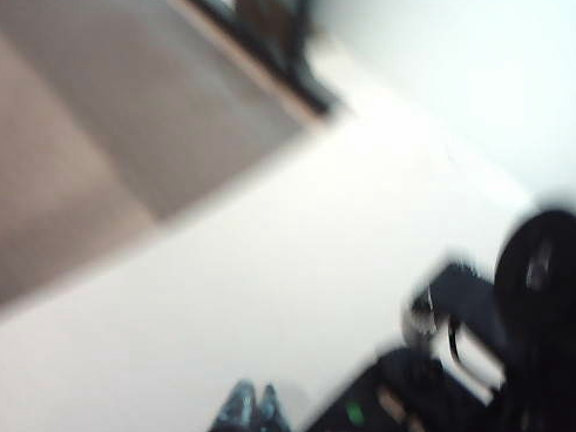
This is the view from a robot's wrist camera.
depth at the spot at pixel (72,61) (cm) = 178.2
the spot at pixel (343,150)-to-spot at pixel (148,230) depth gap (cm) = 81.8
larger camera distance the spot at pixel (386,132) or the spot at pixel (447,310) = spot at pixel (386,132)
